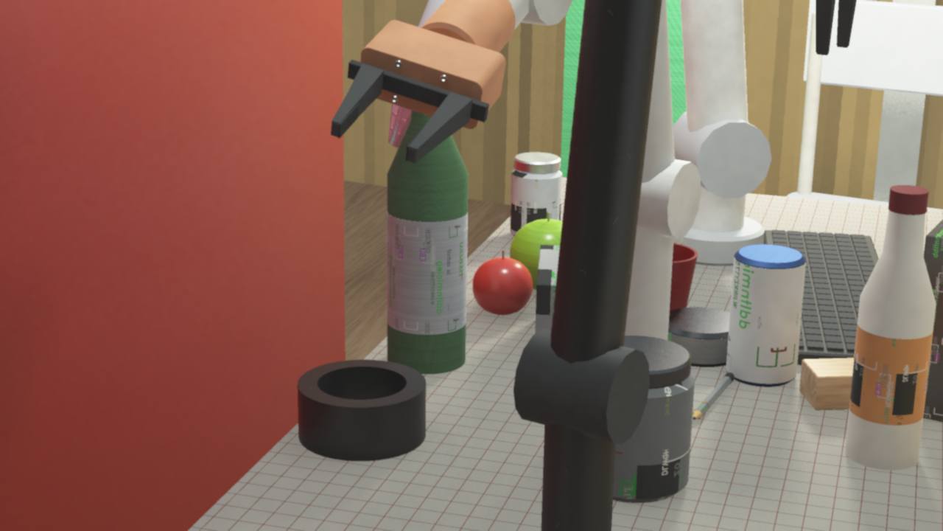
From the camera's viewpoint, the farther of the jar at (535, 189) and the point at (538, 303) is the jar at (535, 189).
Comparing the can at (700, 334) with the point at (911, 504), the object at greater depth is the can at (700, 334).
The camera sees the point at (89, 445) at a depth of 1.64m.
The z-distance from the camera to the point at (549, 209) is 1.86m.
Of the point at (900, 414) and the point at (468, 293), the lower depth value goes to the point at (900, 414).
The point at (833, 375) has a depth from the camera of 1.37m.
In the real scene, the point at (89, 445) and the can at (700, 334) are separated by 0.67m, point to point.
